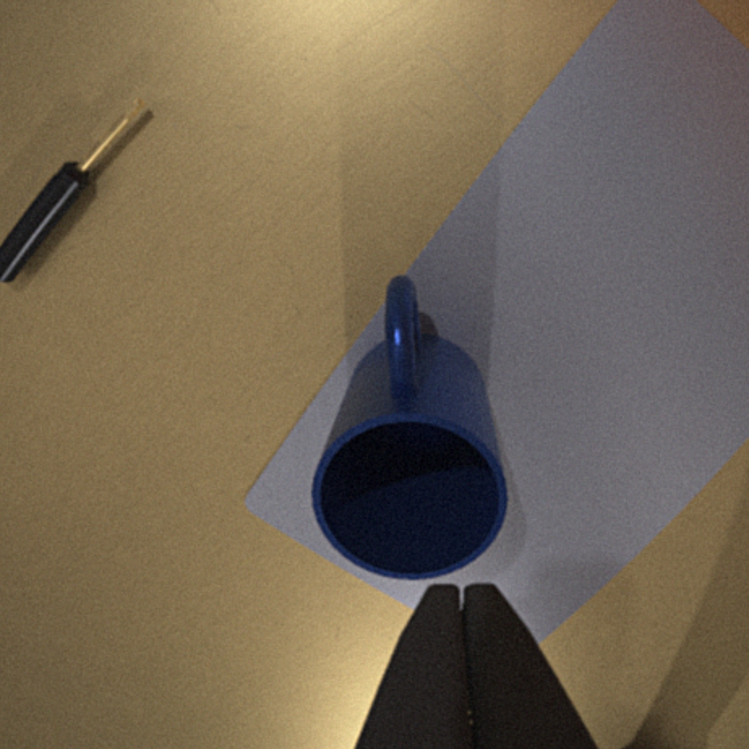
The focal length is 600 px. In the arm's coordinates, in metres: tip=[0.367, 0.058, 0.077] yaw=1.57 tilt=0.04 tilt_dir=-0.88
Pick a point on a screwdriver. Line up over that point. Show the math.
Screwdriver: pixel (51, 206)
Going straight down, the gripper lands at: (448, 373)
Offset right in the image ≈ -0.193 m
Offset up in the image ≈ 0.091 m
Image right, in the arm's axes = (cos(yaw), sin(yaw)) = (cos(1.57), sin(1.57)) = (0.001, 1.000)
Image up, in the arm's axes = (-sin(yaw), cos(yaw)) = (-1.000, 0.001)
Move = offset right × image right + offset up × image up = -0.193 × (0.001, 1.000) + 0.091 × (-1.000, 0.001) = (-0.091, -0.193) m
New position = tip + move = (0.367, 0.058) + (-0.091, -0.193) = (0.276, -0.135) m
Distance to move = √((-0.091)² + (-0.193)²) = 0.213 m
Lined up already (within 0.02 m)? 0.213 ≥ 0.02, so no
